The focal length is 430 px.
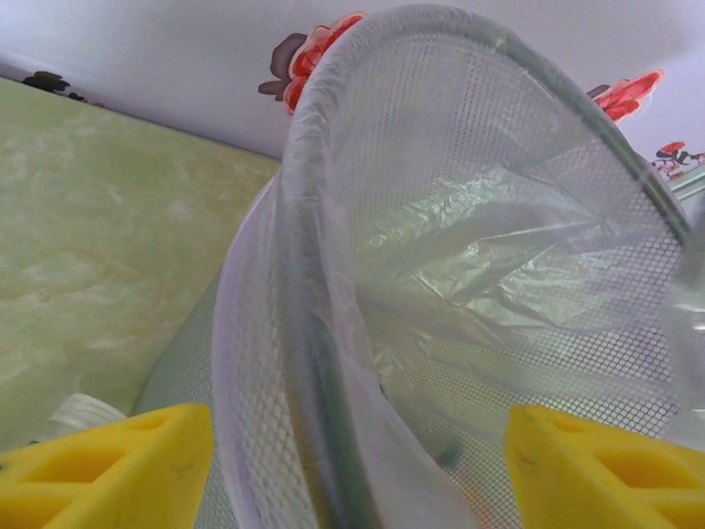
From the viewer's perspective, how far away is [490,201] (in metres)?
0.255

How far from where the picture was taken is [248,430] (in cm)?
9.6

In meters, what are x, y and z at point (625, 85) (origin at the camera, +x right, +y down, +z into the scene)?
(0.297, -0.195, 0.466)

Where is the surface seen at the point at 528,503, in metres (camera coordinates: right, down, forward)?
(0.035, 0.048, 0.086)

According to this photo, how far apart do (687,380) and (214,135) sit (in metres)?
0.428

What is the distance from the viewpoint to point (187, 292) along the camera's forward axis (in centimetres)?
34.8

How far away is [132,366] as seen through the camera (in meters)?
0.303

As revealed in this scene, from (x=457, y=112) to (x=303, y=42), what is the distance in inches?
8.67

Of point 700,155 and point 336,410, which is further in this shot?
point 700,155

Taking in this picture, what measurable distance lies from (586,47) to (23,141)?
1.632ft

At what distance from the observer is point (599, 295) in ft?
0.847

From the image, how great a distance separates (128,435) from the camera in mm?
74

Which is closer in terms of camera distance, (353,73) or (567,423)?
(567,423)

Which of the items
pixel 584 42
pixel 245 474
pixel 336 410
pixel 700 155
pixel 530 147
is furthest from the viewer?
pixel 700 155

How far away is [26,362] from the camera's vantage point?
26.9cm

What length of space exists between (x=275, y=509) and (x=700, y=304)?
0.248 m

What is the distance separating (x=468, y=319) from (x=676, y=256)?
0.125 m

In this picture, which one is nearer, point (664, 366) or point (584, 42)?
point (664, 366)

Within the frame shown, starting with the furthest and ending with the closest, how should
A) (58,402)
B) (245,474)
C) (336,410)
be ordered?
1. (58,402)
2. (245,474)
3. (336,410)

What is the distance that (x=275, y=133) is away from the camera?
453mm

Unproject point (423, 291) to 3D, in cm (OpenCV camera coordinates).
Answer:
(4.9, 1.9, 29.9)

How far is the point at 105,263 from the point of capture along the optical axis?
321mm

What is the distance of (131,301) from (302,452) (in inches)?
11.89
